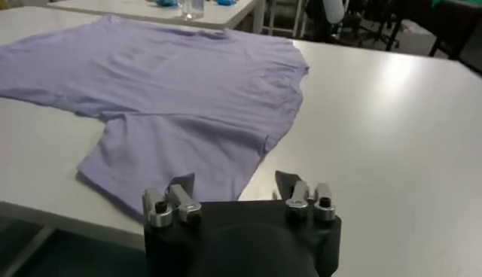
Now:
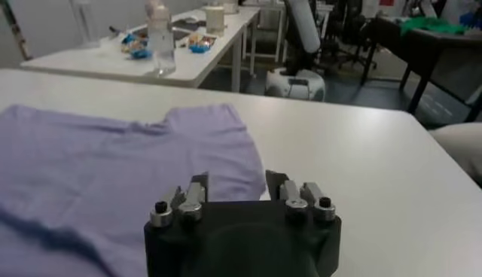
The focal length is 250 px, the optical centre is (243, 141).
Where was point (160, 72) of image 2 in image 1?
[188, 16]
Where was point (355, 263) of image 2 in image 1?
[416, 169]
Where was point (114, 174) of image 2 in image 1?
[153, 88]
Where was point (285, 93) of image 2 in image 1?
hidden
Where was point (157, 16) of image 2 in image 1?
out of view
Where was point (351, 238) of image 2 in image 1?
[408, 150]
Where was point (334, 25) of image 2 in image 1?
[357, 1]
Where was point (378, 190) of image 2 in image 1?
[431, 116]
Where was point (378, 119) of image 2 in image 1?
[421, 63]
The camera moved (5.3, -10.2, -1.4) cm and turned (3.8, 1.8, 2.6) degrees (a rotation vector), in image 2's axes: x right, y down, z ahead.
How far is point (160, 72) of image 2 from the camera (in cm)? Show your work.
Match in image 1: (188, 16)
Lens distortion: small
Without the rotation = (188, 16) rotated by (-3.8, -1.8, -2.6) degrees = (176, 38)
Parallax in y = 38 − 72 = -34 px
Pixels from centre = 38 − 141 = -103 px
Depth = (focal length × move down − pixels from centre × move ahead) ÷ parallax = (250 × (-10.2) − (-103) × (-1.4)) ÷ (-34) = (-2550 − 144.2) ÷ (-34) = -2694.2 ÷ (-34) = 79.2 cm
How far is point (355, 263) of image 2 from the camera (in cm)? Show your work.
Match in image 1: (416, 169)
Lens distortion: small
Without the rotation = (416, 169) rotated by (-3.8, -1.8, -2.6) degrees = (407, 178)
Parallax in y = 178 − 263 = -85 px
Pixels from centre = 178 − 141 = 37 px
Depth = (focal length × move down − pixels from centre × move ahead) ÷ parallax = (250 × (-10.2) − 37 × (-1.4)) ÷ (-85) = (-2550 − (-51.8)) ÷ (-85) = -2498.2 ÷ (-85) = 29.4 cm
